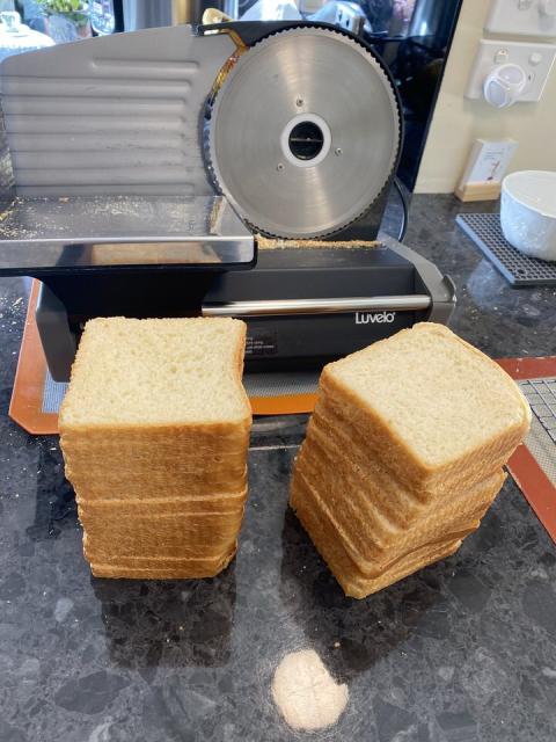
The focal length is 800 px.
[request] From this photo, how wide is the white sliced bread loaf @ (159, 443)? Tell me briefly.
[reply] Approximately 114 millimetres.
[request] Is the breadth of the stack of sliced bread @ (403, 455) smaller than 63 millimetres? True or false?
[reply] false
[request] will need to grip the bread slice @ (429, 406), how wide is it
Tell me briefly.
[reply] Approximately 131 millimetres.
[request] The black base of slicer, length end to end? Tell me briefly.
[reply] Probably 325 millimetres.
[request] Of the stack of sliced bread @ (403, 455) and the black base of slicer, which sits deeper in the scene? Answer in a sentence.
[reply] The black base of slicer lies farther out.
